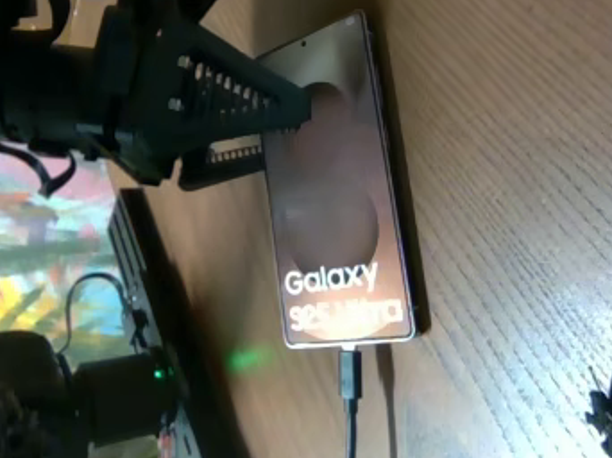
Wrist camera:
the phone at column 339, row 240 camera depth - 293 millimetres.
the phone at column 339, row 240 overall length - 160 millimetres.
